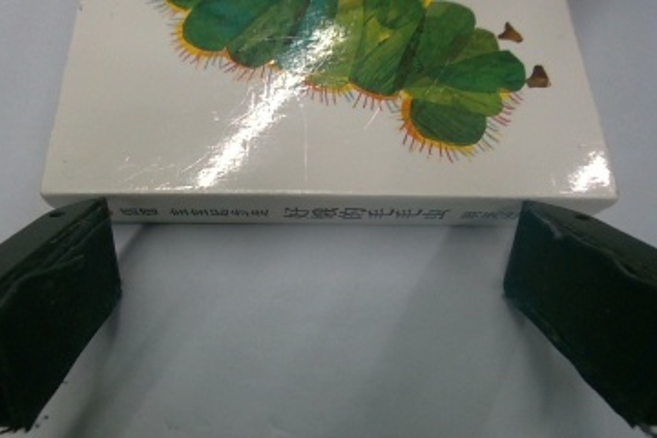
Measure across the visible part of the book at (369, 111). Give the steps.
Physical size ≈ 12.5 cm
Edge pixels: (59, 111), (595, 111)
Apparent size = 595 − 59 = 536 px
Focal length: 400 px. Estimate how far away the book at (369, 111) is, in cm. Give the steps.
Distance = focal length × physical size ÷ apparent size = 400 × 12.5 ÷ 536 = 9.3 cm
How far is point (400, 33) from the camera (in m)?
0.10
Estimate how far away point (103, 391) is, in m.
0.08
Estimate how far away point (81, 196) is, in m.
0.08
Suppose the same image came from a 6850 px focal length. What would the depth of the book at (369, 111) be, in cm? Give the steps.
Distance = focal length × physical size ÷ apparent size = 6850 × 12.5 ÷ 536 = 159.7 cm
